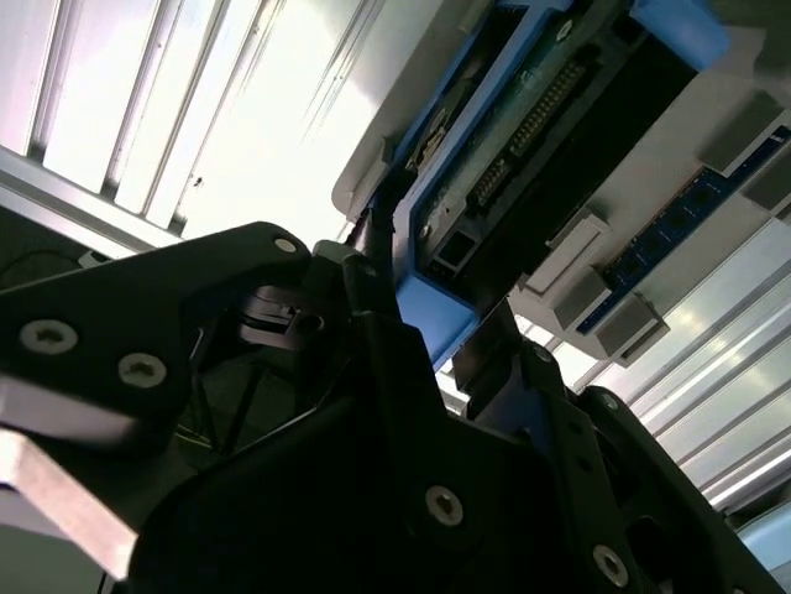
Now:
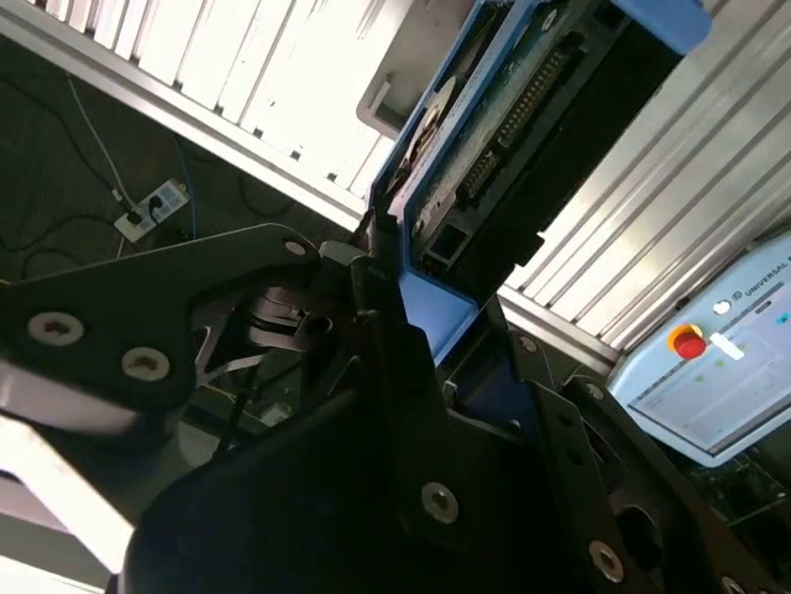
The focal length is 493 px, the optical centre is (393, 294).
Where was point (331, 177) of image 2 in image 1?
hidden
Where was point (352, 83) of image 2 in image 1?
[326, 152]
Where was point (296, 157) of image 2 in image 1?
hidden
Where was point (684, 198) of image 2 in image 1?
out of view
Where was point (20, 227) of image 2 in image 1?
out of view
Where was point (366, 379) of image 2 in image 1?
on the gripper
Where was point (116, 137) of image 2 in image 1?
hidden
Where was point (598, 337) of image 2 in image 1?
hidden
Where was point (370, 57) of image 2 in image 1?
[355, 110]
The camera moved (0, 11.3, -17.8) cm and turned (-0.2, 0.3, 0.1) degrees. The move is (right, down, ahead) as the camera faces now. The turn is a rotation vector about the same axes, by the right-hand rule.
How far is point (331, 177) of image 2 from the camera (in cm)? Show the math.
In image 1: hidden, so can't triangulate
Estimated depth ≈ 48.6 cm
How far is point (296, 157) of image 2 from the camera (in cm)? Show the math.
In image 1: hidden, so can't triangulate
Estimated depth ≈ 47.5 cm
